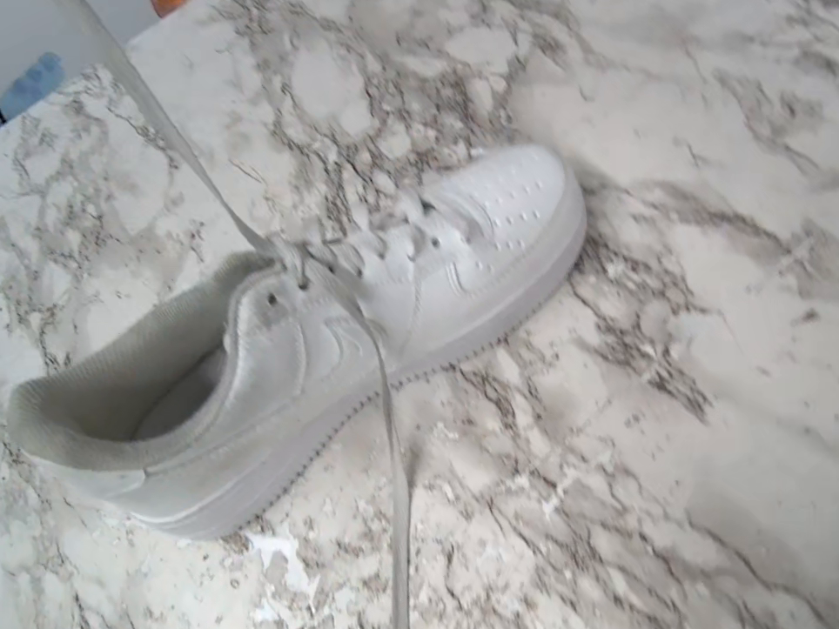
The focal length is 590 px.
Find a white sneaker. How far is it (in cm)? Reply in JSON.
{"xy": [249, 356], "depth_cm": 23.4}
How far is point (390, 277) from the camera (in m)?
0.258
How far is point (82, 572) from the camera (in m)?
0.317
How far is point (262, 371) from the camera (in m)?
0.238
